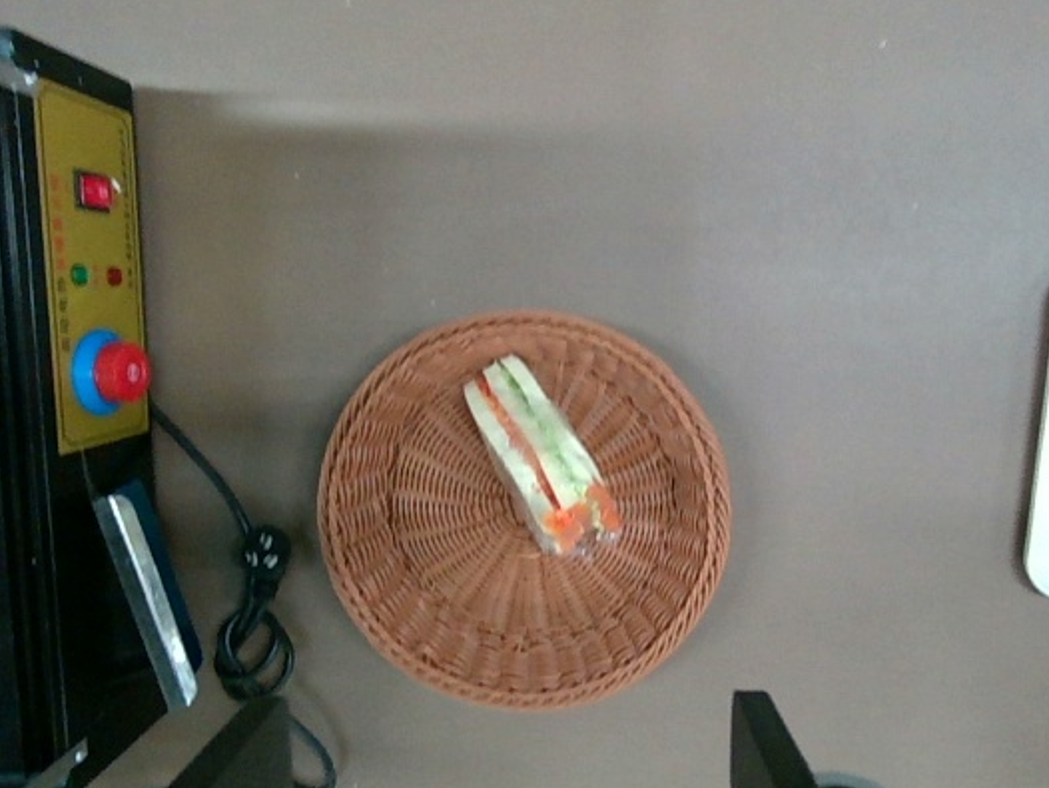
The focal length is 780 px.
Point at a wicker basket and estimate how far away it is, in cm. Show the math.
Location: (407, 591)
Edges: (318, 510), (730, 510)
Size in pixels = 730 - 318 = 412 px
True size ≈ 29.7 cm
Distance from the camera = focal length × true size / size in pixels = 780 × 29.7 / 412 = 56.2 cm
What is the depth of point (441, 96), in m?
0.58
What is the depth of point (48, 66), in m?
0.47
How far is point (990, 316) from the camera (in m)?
0.60
